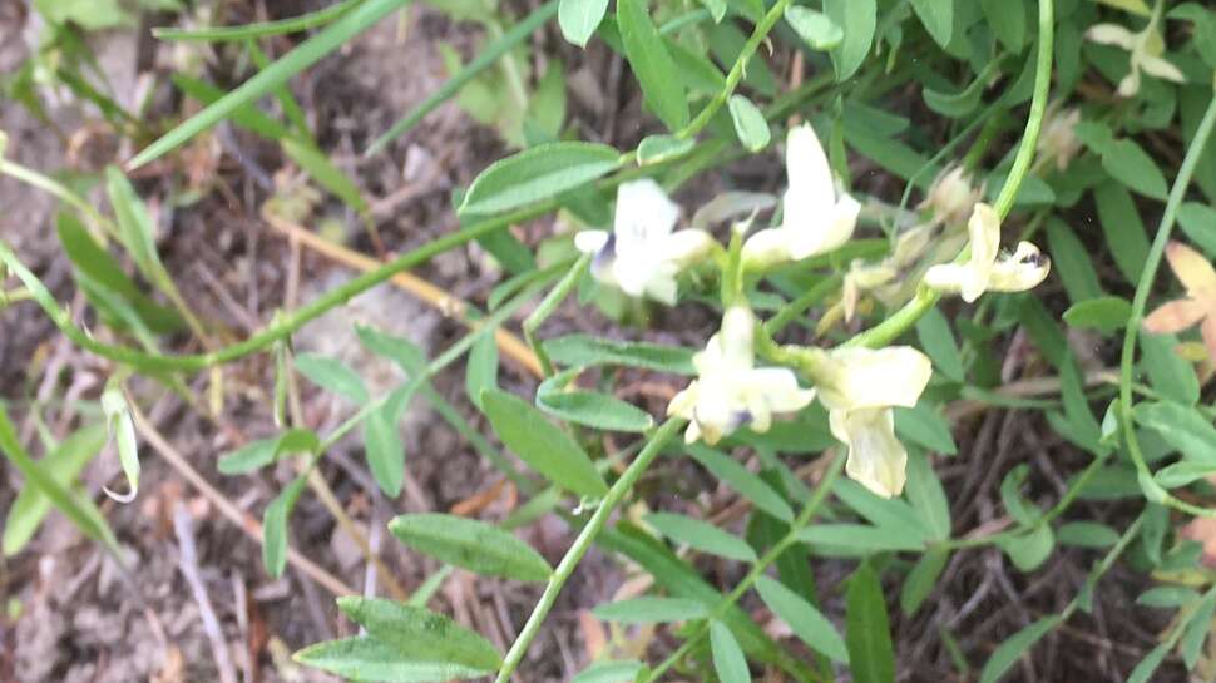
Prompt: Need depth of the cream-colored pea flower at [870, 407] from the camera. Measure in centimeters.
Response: 31.6

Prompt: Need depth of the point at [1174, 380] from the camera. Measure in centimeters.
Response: 38.9

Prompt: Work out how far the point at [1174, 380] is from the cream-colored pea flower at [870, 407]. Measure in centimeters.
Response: 8.7

